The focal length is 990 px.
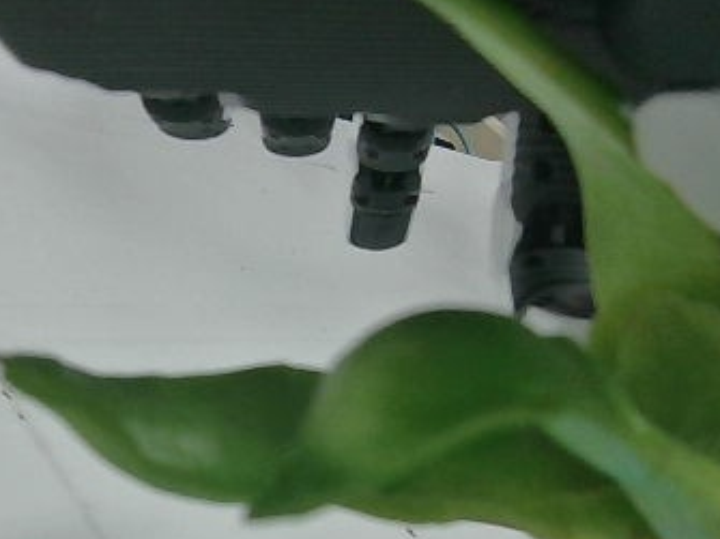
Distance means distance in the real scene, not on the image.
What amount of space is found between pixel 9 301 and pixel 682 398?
45.2 cm

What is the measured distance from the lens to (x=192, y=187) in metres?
0.771

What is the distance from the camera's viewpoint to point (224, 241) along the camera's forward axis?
72.8cm

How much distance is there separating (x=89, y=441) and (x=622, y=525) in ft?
0.238

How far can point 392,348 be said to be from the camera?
11.7 cm

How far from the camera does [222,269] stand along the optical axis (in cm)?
69.0

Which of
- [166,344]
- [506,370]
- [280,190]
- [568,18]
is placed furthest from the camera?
[280,190]

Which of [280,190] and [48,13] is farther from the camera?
[280,190]

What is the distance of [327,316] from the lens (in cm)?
73.2

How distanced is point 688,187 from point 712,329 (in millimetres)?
29

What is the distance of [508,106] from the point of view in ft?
0.360

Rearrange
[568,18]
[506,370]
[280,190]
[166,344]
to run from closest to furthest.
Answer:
[568,18] → [506,370] → [166,344] → [280,190]

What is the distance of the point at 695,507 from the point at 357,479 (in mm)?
41

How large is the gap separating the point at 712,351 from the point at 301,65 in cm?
5.5

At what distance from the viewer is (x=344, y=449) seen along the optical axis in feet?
0.381

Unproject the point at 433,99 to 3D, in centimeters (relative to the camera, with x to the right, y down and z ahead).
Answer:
(0.8, -1.8, 10.7)

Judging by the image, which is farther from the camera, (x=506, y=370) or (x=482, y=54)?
(x=506, y=370)

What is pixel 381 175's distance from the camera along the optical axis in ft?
0.614

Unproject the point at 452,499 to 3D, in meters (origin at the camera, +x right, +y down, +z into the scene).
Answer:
(0.012, 0.030, 0.128)

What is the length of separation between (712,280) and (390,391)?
37mm

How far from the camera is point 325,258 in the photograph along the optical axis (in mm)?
819

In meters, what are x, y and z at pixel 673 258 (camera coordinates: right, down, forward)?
(0.034, -0.001, 0.111)

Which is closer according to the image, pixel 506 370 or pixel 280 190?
pixel 506 370
